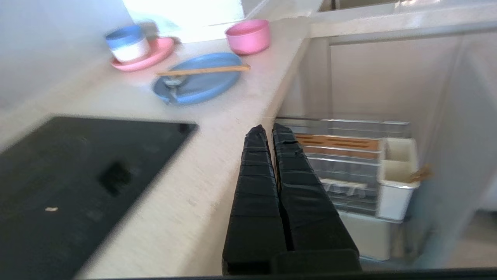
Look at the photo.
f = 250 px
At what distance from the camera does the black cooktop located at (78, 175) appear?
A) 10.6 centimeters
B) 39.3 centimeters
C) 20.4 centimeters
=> B
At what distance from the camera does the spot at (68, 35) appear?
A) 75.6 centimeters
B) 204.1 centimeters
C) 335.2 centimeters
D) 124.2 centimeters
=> A
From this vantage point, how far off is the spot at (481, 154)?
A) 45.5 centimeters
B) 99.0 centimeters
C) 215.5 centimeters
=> A
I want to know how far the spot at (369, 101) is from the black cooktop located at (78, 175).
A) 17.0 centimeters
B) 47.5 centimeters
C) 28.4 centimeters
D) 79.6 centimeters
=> D
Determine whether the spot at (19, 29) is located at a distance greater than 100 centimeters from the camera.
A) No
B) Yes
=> A
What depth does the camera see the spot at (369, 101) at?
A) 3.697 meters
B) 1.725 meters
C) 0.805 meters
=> C
